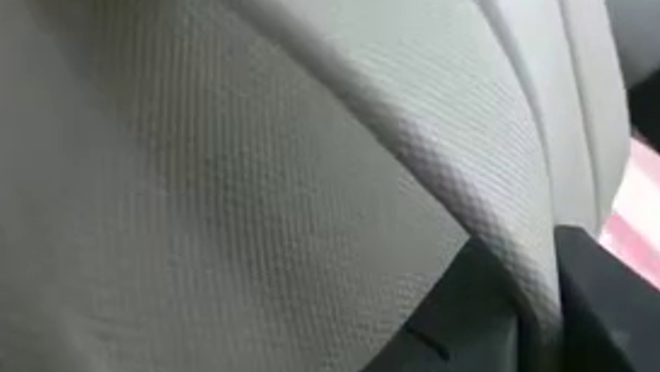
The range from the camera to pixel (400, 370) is 6.7 cm.
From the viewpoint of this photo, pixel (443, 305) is 7.9 cm away.
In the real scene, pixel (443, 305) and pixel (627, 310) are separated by 1.8 cm, point to point.
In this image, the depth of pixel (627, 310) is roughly 7.6 cm.
